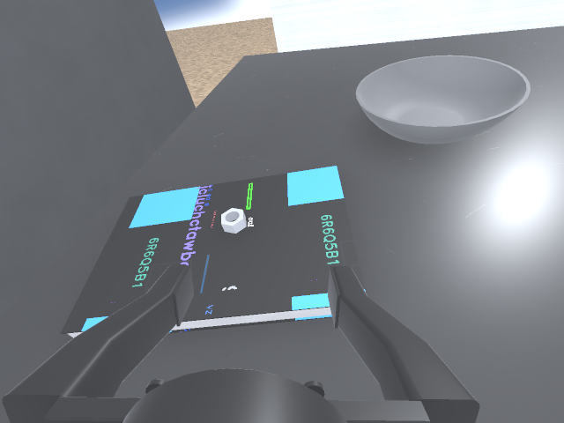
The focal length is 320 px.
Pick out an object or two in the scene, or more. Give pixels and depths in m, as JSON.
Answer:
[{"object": "bowl", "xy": [441, 97], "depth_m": 0.376}, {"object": "nut", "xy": [231, 217], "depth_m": 0.276}, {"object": "book", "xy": [226, 263], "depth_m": 0.245}]

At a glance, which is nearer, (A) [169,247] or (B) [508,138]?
(A) [169,247]

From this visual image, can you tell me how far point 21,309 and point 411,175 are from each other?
0.365 m

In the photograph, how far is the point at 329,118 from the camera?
1.330 ft

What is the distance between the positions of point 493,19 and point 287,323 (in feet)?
2.645

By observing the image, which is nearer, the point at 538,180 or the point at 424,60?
the point at 538,180

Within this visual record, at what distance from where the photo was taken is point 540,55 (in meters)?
0.424

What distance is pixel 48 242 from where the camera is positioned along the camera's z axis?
0.469 meters

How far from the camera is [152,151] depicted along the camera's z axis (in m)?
0.657

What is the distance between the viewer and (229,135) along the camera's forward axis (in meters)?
0.421

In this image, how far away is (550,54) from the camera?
1.381ft

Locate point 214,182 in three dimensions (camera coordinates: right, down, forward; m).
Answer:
(-0.075, -0.032, 0.350)

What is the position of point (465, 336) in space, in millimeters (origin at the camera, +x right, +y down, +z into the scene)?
(111, 75, 191)

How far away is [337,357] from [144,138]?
0.586 meters

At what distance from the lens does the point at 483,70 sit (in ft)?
1.143

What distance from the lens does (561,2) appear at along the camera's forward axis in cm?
62.8

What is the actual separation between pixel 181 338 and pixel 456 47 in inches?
21.79

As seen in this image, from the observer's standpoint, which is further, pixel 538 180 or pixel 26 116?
pixel 26 116
